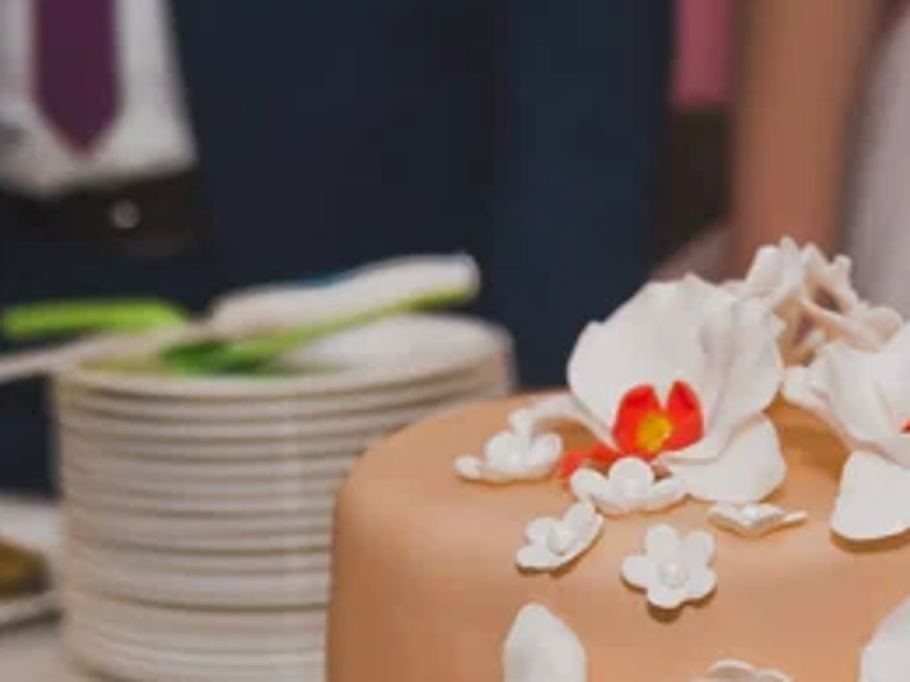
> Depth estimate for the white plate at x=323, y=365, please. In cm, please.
125.7 cm
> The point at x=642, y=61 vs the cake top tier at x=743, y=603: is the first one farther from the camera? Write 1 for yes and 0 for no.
1
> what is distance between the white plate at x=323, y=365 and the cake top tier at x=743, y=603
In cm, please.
51.3 cm
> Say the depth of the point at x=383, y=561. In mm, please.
825 mm
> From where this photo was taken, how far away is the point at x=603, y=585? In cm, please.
78.7 cm
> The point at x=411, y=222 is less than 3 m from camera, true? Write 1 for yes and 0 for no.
1
